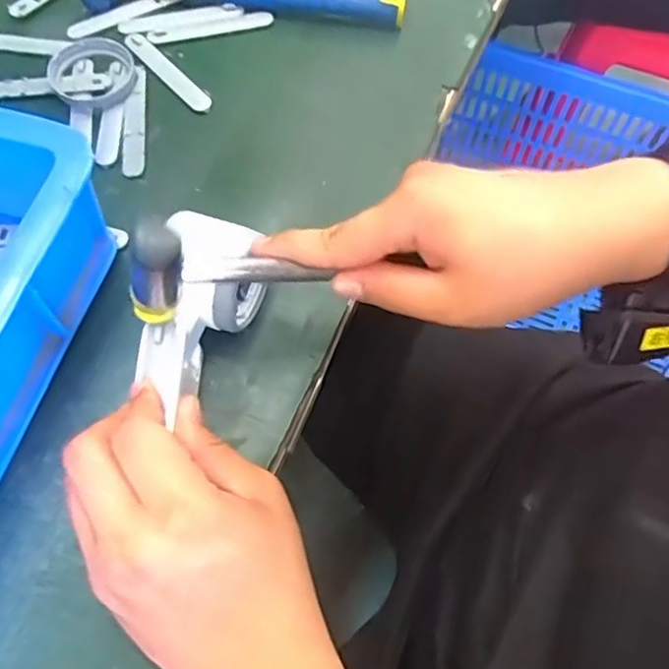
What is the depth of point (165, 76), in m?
0.462
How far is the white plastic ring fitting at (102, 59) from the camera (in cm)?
44.7
